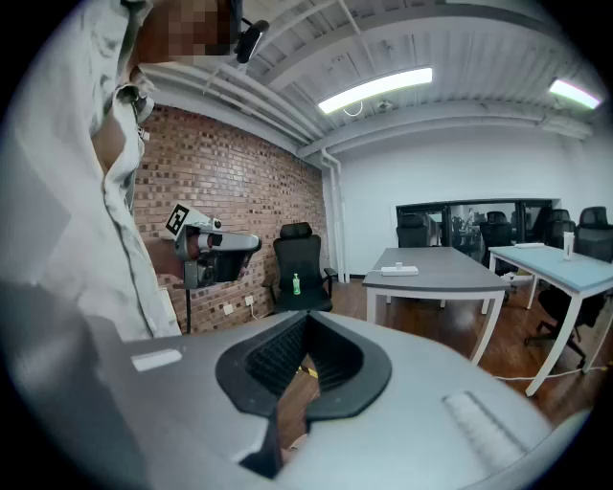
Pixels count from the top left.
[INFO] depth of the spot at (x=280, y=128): 1.7m
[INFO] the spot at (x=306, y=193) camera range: 2.4m
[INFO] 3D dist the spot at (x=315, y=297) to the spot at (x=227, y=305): 0.9m
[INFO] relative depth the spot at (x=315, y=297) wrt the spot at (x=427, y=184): -0.6m
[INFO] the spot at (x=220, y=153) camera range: 1.2m
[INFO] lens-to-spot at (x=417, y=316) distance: 1.4m
